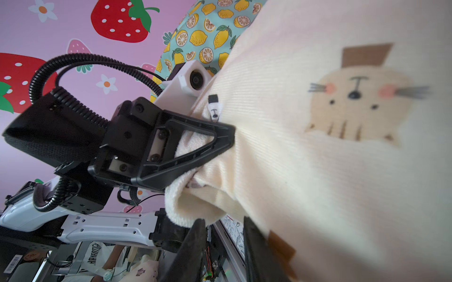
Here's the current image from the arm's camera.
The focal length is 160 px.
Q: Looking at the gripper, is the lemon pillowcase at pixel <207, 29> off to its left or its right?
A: left
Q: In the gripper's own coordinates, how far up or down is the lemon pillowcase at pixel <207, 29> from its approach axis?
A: 0.12 m up
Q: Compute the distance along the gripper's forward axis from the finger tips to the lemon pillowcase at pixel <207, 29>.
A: about 0.23 m
